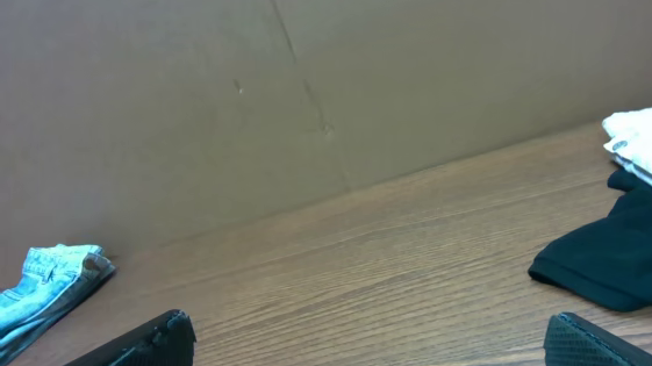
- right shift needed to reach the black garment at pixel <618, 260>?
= Yep
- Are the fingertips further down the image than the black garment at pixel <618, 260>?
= Yep
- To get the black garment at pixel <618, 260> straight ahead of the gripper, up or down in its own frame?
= down
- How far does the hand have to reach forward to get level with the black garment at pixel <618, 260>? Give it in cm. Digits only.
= 18.6
